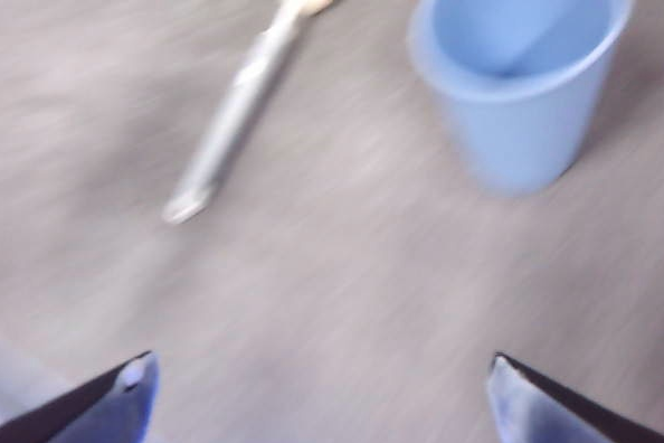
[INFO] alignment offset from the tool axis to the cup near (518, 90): Right 7 centimetres and up 7 centimetres
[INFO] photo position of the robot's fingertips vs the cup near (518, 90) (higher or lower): Lower
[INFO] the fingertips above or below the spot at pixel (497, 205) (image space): Below
